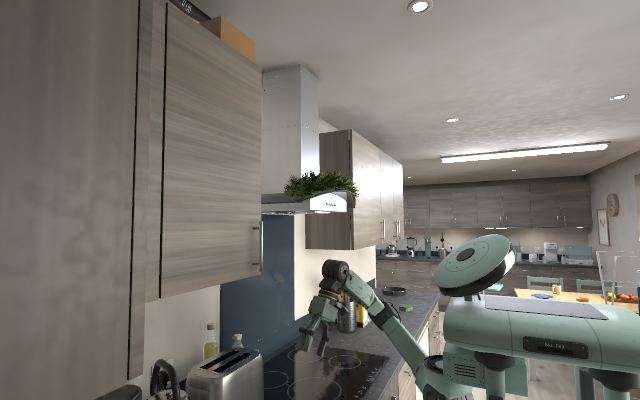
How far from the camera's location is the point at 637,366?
66.2 centimetres

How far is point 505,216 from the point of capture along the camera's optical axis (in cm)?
559.7

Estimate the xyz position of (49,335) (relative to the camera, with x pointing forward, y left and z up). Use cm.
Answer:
(29.4, 24.2, -12.1)

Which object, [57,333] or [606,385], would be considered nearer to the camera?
[57,333]

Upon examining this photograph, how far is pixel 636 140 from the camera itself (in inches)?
121.42

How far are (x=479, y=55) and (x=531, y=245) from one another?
17.464 feet

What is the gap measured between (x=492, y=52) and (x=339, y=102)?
0.867 metres

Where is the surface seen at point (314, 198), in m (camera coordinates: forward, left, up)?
(1.360, 0.023, 0.006)

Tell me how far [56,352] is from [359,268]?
275.5 centimetres

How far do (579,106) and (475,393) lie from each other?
2.528 metres

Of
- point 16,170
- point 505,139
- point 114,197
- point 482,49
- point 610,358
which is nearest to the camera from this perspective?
point 16,170

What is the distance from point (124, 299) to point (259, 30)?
3.896ft

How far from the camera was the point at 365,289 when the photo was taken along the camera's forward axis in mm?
1177

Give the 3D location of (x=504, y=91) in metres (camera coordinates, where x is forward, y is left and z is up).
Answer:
(1.888, -1.059, 0.623)

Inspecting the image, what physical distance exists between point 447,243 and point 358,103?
16.287 feet

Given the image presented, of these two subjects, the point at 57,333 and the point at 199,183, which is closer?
the point at 57,333

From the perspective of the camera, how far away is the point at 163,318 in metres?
1.131

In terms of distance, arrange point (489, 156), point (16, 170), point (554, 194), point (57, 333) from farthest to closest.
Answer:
1. point (554, 194)
2. point (489, 156)
3. point (57, 333)
4. point (16, 170)

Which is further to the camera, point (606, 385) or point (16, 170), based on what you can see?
point (606, 385)

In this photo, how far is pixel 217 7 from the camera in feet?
3.710

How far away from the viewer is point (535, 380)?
125.65 inches

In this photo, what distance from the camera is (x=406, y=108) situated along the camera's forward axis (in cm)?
215.3

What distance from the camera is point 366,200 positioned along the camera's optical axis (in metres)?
2.158
